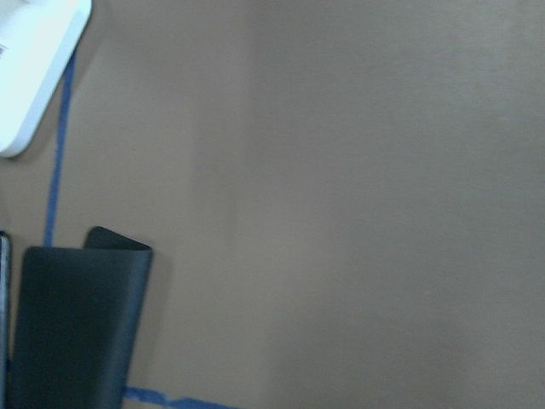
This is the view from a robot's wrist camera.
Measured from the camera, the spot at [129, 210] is 31.2 cm away.
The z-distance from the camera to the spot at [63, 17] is 34.1 cm.
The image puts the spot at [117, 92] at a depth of 32.4 cm.
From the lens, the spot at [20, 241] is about 33.2 cm away.
